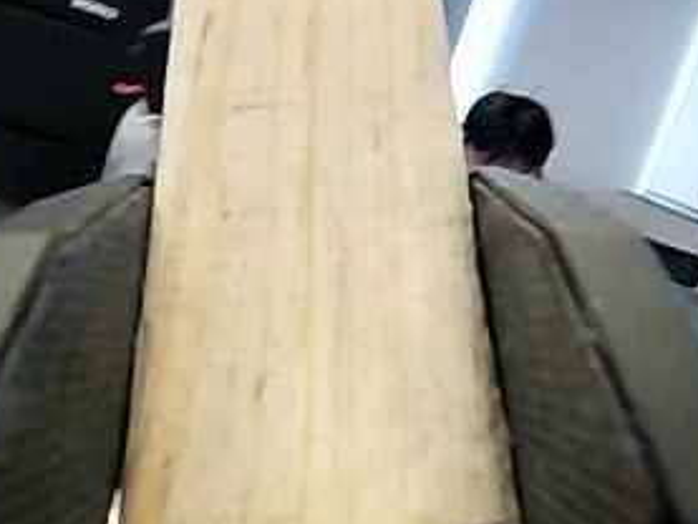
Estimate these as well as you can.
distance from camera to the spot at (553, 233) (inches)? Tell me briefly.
Estimated at 2.8 inches.
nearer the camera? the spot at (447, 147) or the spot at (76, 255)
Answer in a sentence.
The spot at (76, 255) is nearer.
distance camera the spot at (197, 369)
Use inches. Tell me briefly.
3.2 inches from the camera.
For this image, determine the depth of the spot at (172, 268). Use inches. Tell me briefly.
About 3.4 inches from the camera.
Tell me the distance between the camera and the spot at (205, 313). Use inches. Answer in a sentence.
I'd say 3.3 inches.
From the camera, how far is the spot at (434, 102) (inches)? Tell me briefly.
Somewhere near 3.9 inches.
